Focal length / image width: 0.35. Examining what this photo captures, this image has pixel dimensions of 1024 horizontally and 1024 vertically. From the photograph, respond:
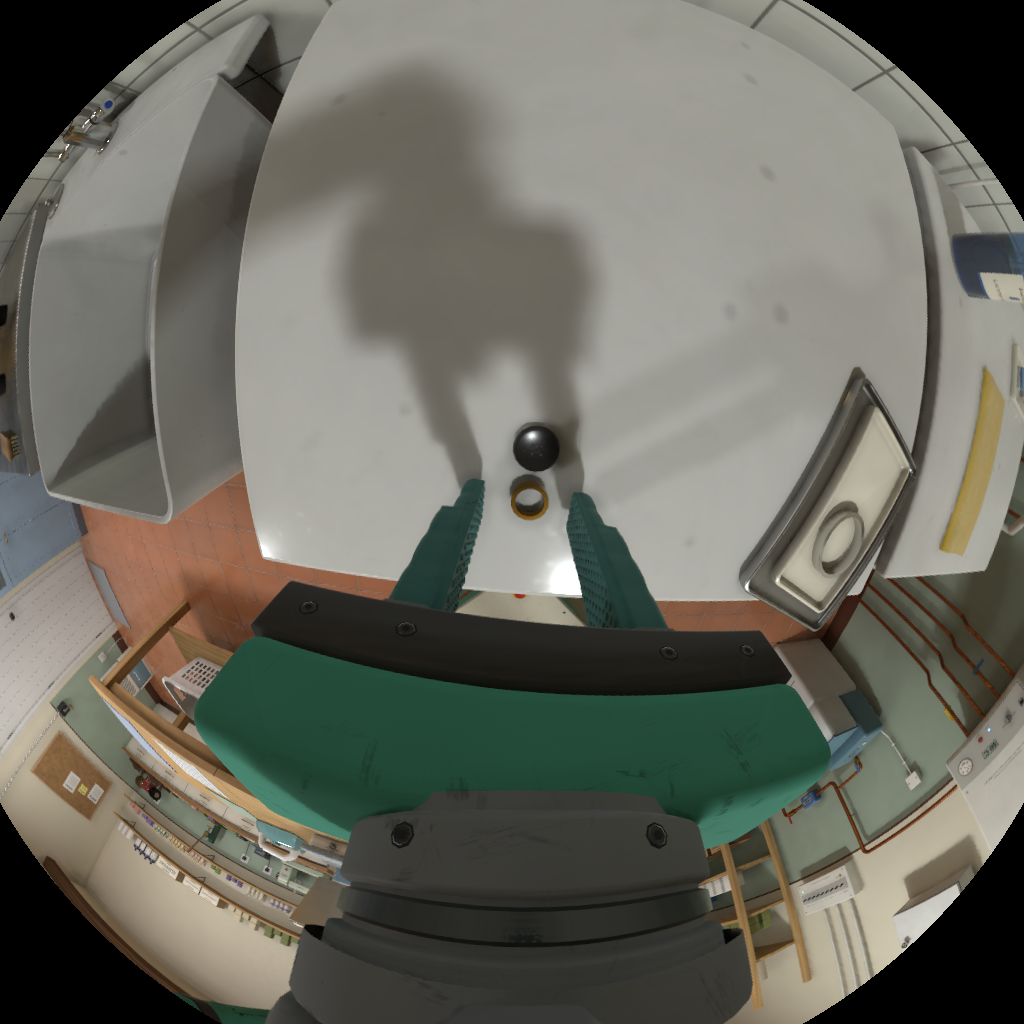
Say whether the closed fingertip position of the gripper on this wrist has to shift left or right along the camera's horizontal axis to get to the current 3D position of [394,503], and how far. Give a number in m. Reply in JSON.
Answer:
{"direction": "left", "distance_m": 0.085}

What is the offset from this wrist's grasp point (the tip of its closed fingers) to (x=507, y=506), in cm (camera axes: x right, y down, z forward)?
(-1.1, 0.1, 1.3)

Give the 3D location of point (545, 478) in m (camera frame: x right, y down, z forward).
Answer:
(0.020, -0.020, 0.213)

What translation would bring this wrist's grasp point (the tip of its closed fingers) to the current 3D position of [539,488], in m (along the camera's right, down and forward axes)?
(0.008, -0.010, 0.000)

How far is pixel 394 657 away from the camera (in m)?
0.062

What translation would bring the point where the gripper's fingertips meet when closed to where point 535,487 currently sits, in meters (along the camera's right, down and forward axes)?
(0.005, -0.010, 0.000)

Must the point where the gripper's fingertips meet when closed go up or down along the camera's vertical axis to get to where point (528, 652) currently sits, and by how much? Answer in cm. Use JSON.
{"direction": "down", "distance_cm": 3.3}

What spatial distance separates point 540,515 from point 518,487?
22 millimetres

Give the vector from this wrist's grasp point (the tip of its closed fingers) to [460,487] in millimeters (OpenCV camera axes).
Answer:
(-40, -11, 9)

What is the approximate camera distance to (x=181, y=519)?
1.225 meters

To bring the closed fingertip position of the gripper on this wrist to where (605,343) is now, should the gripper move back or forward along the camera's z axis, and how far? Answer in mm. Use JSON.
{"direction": "back", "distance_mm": 28}

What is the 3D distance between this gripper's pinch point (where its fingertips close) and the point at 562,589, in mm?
74

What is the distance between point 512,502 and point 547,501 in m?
0.021

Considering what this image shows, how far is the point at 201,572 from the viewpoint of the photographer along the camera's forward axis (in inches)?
52.91

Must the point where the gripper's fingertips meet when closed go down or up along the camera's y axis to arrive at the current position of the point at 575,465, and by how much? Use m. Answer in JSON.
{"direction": "up", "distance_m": 0.024}

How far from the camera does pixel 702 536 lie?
0.225 metres

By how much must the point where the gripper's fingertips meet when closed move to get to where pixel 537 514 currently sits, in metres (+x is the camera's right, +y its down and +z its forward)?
(0.007, 0.006, 0.007)

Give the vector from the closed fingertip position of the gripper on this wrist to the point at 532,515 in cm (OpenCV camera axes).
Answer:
(0.4, 0.6, 0.9)

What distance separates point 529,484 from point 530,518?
0.021 metres

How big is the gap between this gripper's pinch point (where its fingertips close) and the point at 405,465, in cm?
7.9
